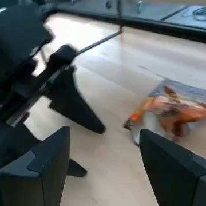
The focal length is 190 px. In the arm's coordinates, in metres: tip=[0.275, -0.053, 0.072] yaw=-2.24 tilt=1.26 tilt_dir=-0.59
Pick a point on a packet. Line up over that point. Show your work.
Packet: pixel (180, 111)
Spot straight below the gripper: (124, 197)
Error right in the image ≈ 0.076 m
Error up in the image ≈ 0.082 m
Image right, in the arm's axes = (cos(yaw), sin(yaw)) = (cos(-2.24), sin(-2.24)) = (-0.620, -0.784)
Image up, in the arm's axes = (-sin(yaw), cos(yaw)) = (0.784, -0.620)
Move = error right × image right + error up × image up = 0.076 × (-0.620, -0.784) + 0.082 × (0.784, -0.620) = (0.017, -0.110) m
Target = tip + move = (0.275, -0.053) + (0.017, -0.110) = (0.292, -0.163) m
Length of the move = √(0.017² + (-0.110)²) = 0.111 m
Lined up before moving (within 0.02 m)? 0.111 ≥ 0.02, so no
